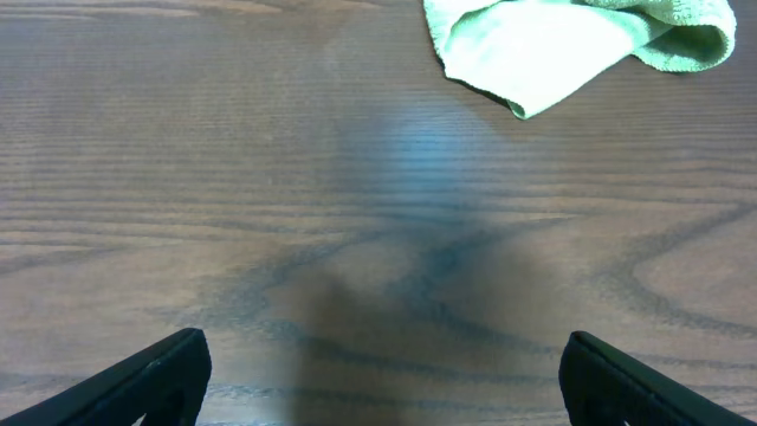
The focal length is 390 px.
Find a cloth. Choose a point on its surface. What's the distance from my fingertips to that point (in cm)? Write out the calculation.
Where the fingertips would meet: at (377, 349), depth ≈ 9.5 cm
Cloth: at (526, 47), depth ≈ 26.6 cm
Forward = object depth - fingertip depth = 26.6 - 9.5 = 17.1 cm
Right of the fingertips ≈ 10.2 cm
Down from the fingertips ≈ -14.9 cm
Distance = sqrt(forward^2 + right^2 + down^2) = sqrt(17.1^2 + 10.2^2 + (-14.9)^2) = 24.9 cm
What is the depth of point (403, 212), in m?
0.218
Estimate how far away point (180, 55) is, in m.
0.268
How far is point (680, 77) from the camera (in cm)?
26.2
